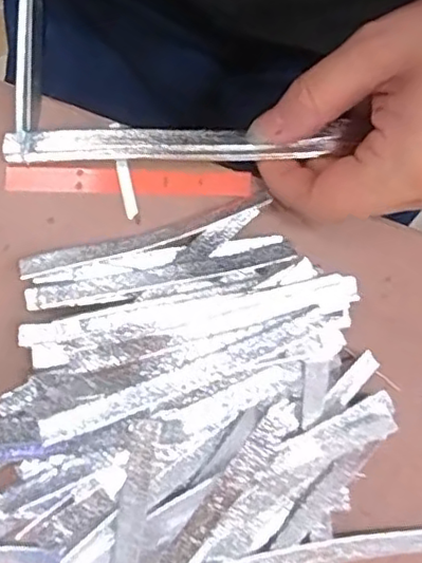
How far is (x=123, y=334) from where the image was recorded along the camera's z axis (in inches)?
9.53

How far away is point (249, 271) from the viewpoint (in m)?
0.251

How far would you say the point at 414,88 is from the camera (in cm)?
22.0

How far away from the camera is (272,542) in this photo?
26.2cm

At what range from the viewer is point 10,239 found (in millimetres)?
262

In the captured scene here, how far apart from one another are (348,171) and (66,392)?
0.127 m

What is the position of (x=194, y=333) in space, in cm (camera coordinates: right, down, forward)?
(-0.6, 1.6, 23.8)

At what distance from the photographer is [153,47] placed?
413 mm

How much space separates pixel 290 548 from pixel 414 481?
0.178 feet

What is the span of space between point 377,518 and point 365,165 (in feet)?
0.442

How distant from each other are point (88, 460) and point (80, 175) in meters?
0.106

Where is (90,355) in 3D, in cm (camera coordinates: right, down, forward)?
(-4.4, 2.5, 24.3)

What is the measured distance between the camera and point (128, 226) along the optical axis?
267 mm

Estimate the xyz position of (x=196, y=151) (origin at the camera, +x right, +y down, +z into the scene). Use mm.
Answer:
(-6, -53, 260)

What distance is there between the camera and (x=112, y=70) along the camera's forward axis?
406 millimetres

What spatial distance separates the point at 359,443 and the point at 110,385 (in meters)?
0.091

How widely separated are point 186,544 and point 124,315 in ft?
0.253

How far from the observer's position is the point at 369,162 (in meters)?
0.226
